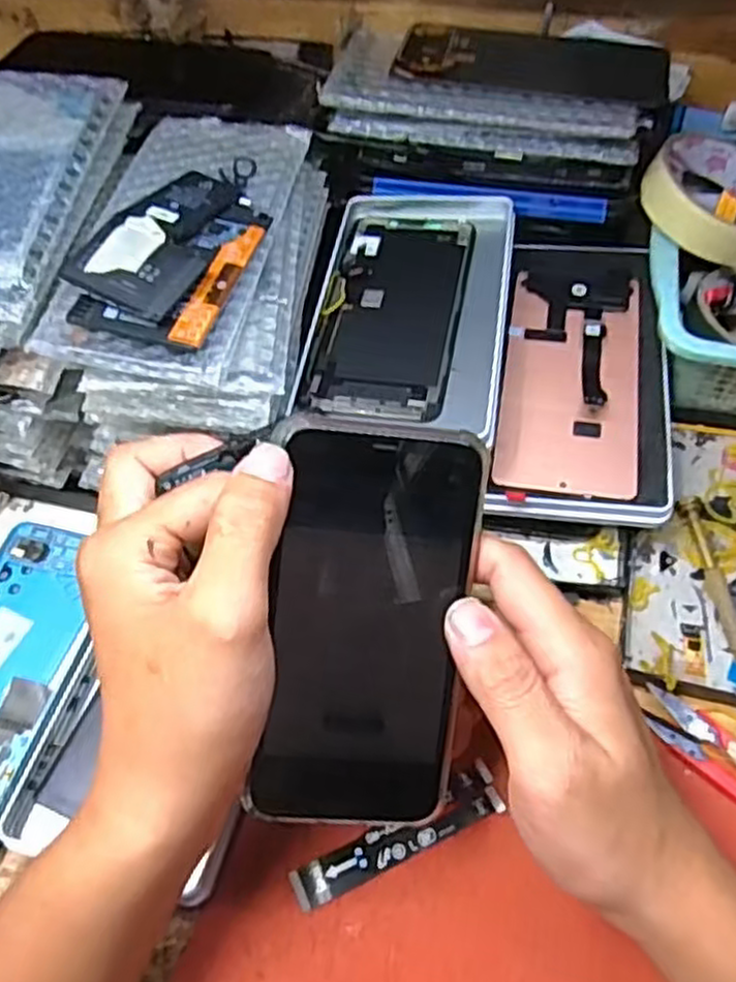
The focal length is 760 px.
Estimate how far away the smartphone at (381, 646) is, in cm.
27.8
